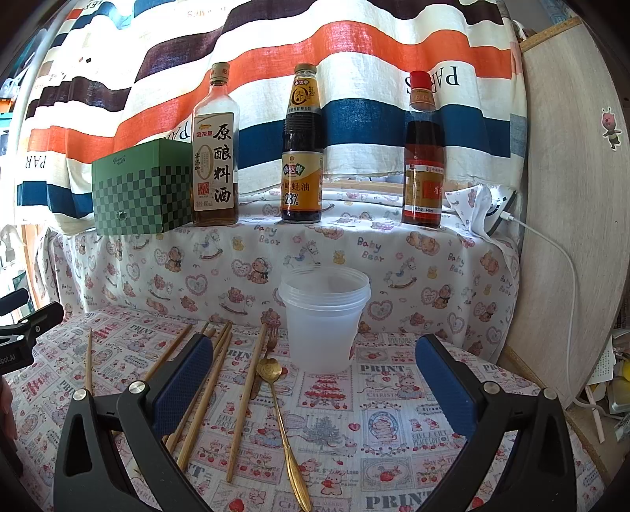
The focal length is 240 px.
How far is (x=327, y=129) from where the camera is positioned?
0.962ft

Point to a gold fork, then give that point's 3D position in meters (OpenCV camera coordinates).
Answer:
(271, 340), at (-0.060, 0.100, 0.312)

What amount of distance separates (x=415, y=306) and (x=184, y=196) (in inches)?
15.03

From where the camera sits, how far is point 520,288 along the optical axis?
26.9 cm

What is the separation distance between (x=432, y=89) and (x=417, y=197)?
191 mm

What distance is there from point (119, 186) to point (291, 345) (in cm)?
33.9

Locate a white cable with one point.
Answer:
(574, 282)

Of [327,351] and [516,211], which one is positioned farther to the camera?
[516,211]

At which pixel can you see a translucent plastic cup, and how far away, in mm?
(324,319), 222 mm

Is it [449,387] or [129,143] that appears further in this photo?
[129,143]

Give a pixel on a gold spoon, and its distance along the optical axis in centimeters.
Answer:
[282,418], 18.8 centimeters

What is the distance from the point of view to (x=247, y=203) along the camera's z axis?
400 millimetres

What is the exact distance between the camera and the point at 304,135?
294 millimetres

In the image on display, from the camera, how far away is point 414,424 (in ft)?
0.574

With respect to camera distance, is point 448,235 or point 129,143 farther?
point 129,143

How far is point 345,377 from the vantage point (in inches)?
9.70

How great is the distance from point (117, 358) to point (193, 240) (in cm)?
20.2

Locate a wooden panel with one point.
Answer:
(567, 197)

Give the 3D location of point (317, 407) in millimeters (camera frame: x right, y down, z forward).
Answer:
(2, 136, 203)

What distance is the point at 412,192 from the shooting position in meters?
0.319

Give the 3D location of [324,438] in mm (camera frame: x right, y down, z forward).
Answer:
(8, 147, 167)

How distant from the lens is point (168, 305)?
33.6 centimetres
